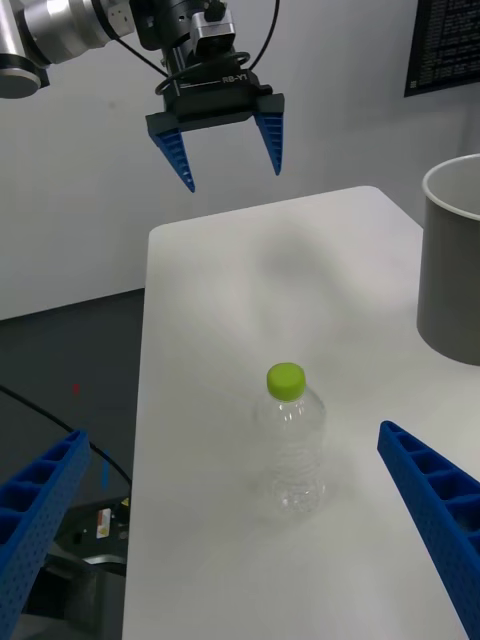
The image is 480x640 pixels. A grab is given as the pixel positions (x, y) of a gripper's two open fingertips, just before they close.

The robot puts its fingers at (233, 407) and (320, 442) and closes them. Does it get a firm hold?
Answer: No

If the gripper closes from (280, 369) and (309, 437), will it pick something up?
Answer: Yes

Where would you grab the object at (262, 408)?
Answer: [[247, 385], [332, 414]]

